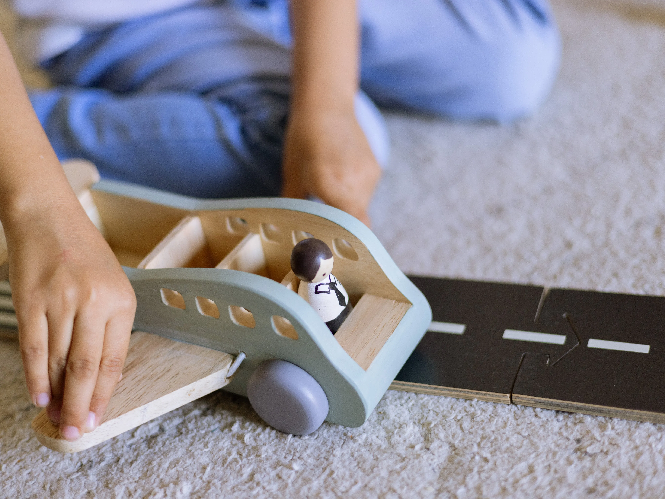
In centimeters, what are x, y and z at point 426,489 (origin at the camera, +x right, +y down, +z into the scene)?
(7, 18, 47)

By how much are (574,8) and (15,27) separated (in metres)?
1.00

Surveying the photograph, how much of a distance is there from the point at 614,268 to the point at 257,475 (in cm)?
43

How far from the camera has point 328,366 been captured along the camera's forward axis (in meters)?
0.46

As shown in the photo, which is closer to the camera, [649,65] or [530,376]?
[530,376]

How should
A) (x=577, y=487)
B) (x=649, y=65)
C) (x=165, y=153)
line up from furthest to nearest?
(x=649, y=65) > (x=165, y=153) > (x=577, y=487)

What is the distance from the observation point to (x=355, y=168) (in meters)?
0.69

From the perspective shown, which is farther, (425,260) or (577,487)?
(425,260)

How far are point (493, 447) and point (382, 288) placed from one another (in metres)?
0.15

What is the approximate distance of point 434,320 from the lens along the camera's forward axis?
0.60 metres

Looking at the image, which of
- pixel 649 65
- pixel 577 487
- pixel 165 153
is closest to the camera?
pixel 577 487

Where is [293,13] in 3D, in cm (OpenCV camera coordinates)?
(-5, -30, 82)

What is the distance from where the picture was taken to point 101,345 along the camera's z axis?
446mm

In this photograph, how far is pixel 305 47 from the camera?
765 millimetres

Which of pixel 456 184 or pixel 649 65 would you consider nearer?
pixel 456 184

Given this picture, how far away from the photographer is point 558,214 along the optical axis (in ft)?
2.54

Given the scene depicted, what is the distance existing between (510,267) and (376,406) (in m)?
0.25

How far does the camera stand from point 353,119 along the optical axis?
0.74 metres

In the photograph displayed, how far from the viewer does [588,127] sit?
927 millimetres

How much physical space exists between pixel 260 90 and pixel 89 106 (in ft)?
0.73

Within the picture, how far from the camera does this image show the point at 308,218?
1.67 ft

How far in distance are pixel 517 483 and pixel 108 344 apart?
0.31 meters

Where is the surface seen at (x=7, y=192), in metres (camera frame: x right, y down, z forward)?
(-0.25, -0.04, 0.49)
